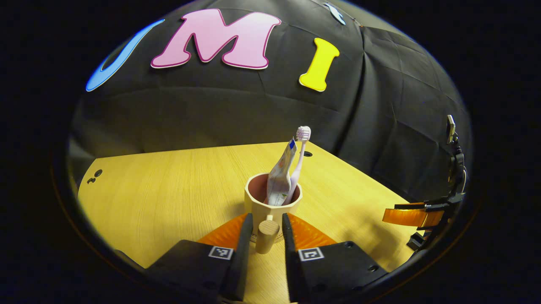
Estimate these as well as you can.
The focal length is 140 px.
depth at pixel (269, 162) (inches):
17
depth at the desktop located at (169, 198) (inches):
8
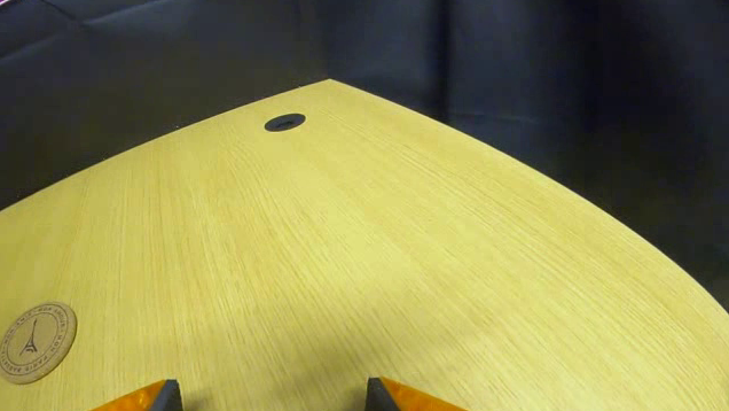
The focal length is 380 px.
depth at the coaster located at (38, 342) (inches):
7
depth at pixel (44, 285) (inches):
9
